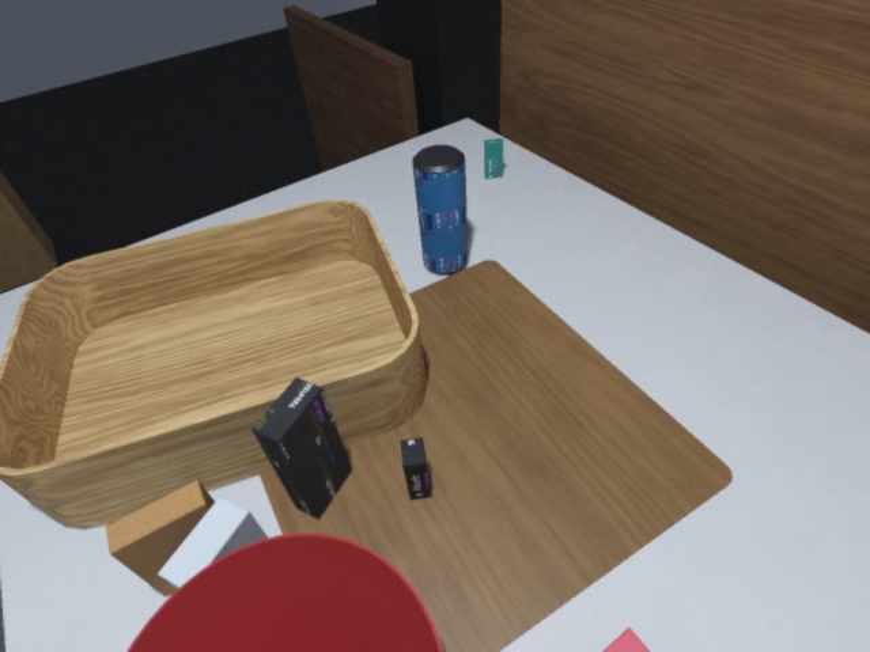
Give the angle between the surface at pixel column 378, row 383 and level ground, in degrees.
About 90°
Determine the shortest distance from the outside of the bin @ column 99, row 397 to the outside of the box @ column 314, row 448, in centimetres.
About 0.9 cm
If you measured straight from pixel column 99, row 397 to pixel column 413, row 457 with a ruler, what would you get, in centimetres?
About 33.0 cm
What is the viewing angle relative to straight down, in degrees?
About 45°
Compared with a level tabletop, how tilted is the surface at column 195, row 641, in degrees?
About 60°
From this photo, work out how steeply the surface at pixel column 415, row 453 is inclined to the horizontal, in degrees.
About 0°
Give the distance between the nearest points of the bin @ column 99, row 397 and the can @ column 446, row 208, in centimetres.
About 4.9 cm
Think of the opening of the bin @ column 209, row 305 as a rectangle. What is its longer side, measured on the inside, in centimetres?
About 32.5 cm
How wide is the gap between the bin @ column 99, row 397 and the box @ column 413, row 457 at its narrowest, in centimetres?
About 4.6 cm
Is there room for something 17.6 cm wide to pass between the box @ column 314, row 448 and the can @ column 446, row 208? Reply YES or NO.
YES
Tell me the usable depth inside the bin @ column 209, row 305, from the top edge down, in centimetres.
About 8.0 cm
